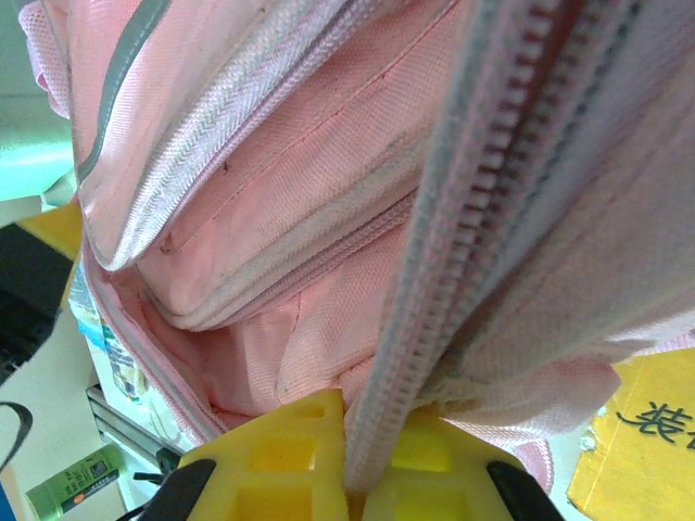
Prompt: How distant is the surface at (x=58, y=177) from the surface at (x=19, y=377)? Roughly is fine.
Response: 303 millimeters

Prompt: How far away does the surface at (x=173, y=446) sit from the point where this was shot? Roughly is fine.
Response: 482 millimeters

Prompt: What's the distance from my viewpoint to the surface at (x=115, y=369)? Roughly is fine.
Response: 495 millimeters

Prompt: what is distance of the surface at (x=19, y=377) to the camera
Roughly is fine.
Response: 563 millimeters

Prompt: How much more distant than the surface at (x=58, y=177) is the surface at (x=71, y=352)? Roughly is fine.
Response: 169 millimeters

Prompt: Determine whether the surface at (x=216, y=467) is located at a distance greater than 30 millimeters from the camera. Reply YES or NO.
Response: YES

